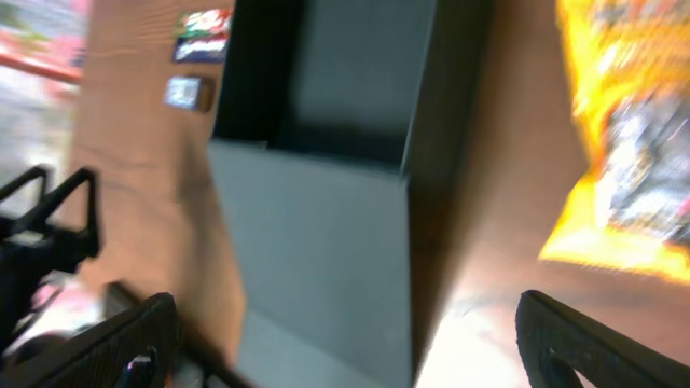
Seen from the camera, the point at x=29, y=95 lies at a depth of 0.92 metres.
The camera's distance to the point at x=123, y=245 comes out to 0.57 metres.
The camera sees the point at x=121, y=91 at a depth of 0.61 metres.
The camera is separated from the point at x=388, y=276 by 0.23 metres.
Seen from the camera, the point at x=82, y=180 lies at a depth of 0.33 metres.
